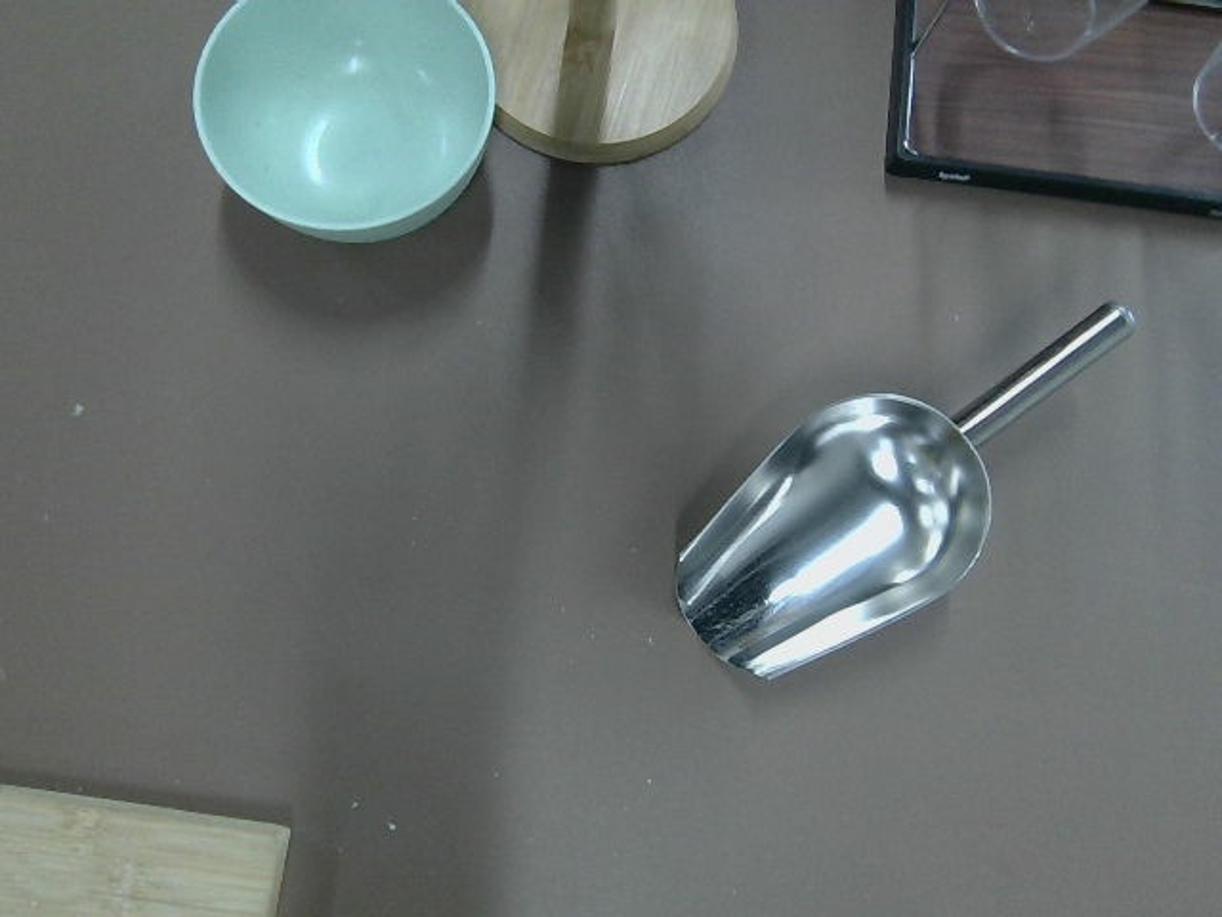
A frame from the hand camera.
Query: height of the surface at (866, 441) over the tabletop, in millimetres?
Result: 26 mm
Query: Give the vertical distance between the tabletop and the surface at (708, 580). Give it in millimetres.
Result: 15 mm
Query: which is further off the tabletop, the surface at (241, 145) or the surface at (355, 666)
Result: The surface at (241, 145)
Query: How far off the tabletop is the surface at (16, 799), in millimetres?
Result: 15 mm
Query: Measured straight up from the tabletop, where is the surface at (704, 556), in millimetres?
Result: 18 mm
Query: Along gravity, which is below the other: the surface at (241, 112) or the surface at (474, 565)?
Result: The surface at (474, 565)
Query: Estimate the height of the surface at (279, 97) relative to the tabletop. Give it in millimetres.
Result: 24 mm
